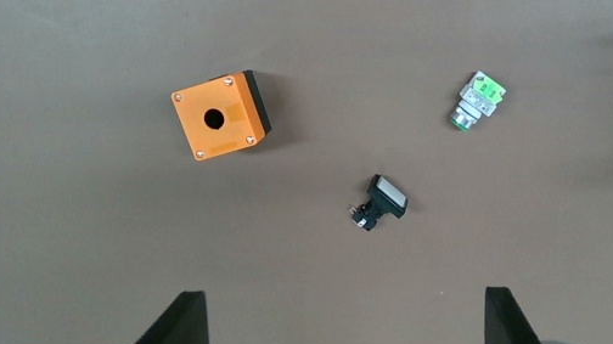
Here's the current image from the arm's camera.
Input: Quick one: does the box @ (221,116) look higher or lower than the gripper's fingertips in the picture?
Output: The box @ (221,116) is higher in the picture.
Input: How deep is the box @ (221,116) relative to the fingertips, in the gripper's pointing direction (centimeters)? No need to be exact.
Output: 34 cm forward.
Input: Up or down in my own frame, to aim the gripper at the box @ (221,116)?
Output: You'd move up.
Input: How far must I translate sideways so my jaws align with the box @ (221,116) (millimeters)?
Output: Should be 155 mm left.
